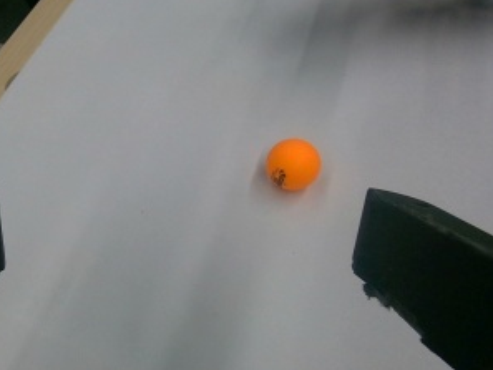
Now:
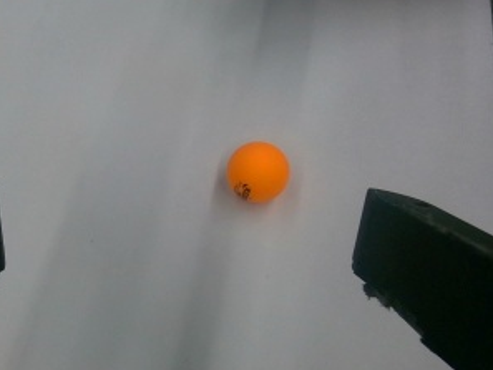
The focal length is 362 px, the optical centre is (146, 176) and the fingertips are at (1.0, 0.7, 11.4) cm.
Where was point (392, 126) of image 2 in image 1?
[413, 136]
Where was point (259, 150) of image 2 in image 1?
[296, 145]
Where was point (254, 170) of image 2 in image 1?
[291, 159]
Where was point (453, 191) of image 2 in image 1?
[464, 193]
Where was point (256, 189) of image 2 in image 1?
[291, 175]
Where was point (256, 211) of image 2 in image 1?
[288, 198]
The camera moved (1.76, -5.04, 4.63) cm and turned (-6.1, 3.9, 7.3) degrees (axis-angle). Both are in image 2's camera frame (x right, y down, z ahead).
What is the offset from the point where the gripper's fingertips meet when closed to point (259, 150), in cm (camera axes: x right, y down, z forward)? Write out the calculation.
In image 1: (296, 145)
Lens distortion: small
Corrected for the turn = (296, 145) rotated by (6.1, -3.9, -7.3) degrees = (263, 90)
Disparity in y = 90 - 150 = -60 px
Pixels from centre = 90 - 176 = -86 px
Depth = (focal length · move down - pixels from centre · move ahead) / disparity = (362 · (-5.04) - (-86) · 4.63) / (-60) = (-1824.48 - (-398.18)) / (-60) = -1426.3 / (-60) = 23.8 cm
Right of the camera = (x - centre x) · depth / focal length = (259 - 146) · 23.8 / 362 = 7.4 cm
Down from the camera = (y - centre y) · depth / focal length = (150 - 176) · 23.8 / 362 = -1.7 cm
Offset = (right, down, depth) - fingertips = (7.4, -1.7, 23.8) - (1.0, 0.7, 11.4) = (6.4, -2.4, 12.4) cm
Between the fingers? no
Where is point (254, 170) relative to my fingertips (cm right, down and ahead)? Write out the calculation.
In image 1: (291, 159)
Lens distortion: small
Corrected for the turn = (291, 159) rotated by (6.1, -3.9, -7.3) degrees = (259, 104)
Disparity in y = 104 - 170 = -66 px
Pixels from centre = 104 - 176 = -72 px
Depth = (focal length · move down - pixels from centre · move ahead) / disparity = (362 · (-5.04) - (-72) · 4.63) / (-66) = (-1824.48 - (-333.36)) / (-66) = -1491.12 / (-66) = 22.6 cm
Right of the camera = (x - centre x) · depth / focal length = (254 - 146) · 22.6 / 362 = 6.7 cm
Down from the camera = (y - centre y) · depth / focal length = (170 - 176) · 22.6 / 362 = -0.4 cm
Offset = (right, down, depth) - fingertips = (6.7, -0.4, 22.6) - (1.0, 0.7, 11.4) = (5.7, -1.1, 11.2) cm
Between the fingers? no
